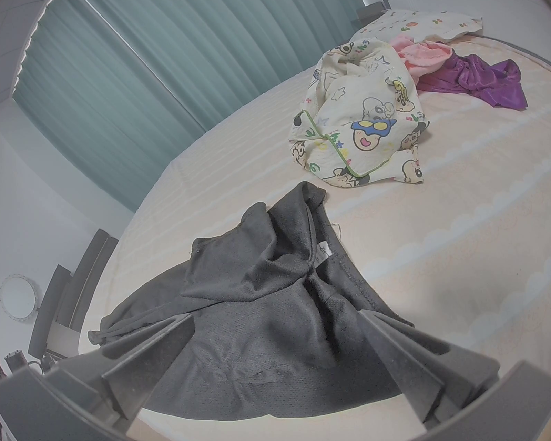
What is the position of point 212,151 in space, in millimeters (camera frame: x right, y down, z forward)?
(-248, -274, 661)

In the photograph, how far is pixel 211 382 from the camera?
0.398 ft

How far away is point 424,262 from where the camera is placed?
0.375ft

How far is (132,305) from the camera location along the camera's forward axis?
28.5 centimetres

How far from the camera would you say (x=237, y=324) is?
0.461 feet

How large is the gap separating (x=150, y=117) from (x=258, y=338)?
197.0cm

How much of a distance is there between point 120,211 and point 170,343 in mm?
2894

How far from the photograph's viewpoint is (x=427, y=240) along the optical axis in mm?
122

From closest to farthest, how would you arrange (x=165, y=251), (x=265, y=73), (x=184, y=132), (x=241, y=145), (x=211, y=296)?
(x=211, y=296), (x=165, y=251), (x=241, y=145), (x=265, y=73), (x=184, y=132)

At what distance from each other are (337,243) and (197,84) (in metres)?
1.677

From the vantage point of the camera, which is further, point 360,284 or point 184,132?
point 184,132

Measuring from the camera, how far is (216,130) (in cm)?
98.4

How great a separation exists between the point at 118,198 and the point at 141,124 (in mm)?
1247

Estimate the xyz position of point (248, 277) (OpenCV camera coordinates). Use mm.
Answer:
(-24, 51, 153)

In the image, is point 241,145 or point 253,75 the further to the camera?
point 253,75

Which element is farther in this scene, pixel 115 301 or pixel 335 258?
pixel 115 301

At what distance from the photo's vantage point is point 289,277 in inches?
5.30

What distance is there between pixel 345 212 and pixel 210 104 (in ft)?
5.350

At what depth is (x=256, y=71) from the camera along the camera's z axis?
116.6 cm

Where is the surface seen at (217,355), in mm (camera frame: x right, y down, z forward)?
(-52, 121, 132)

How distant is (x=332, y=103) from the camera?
0.200 metres

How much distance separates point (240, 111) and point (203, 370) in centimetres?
117.7

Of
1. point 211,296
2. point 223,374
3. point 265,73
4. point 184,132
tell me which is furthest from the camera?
point 184,132
